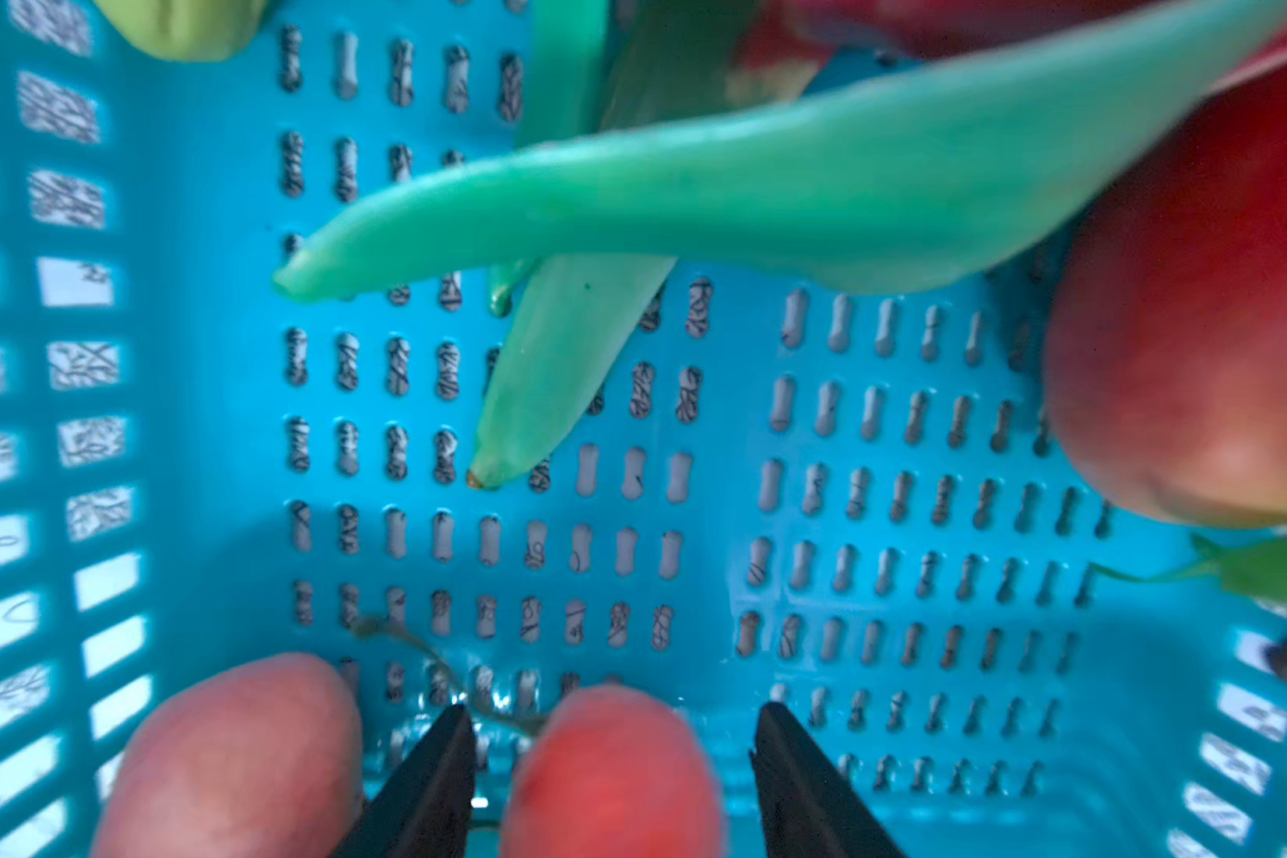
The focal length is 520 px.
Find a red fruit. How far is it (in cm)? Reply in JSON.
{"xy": [610, 842], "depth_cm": 7.7}
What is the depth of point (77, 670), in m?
0.080
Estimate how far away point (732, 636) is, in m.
0.110
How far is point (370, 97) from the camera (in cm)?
8.7
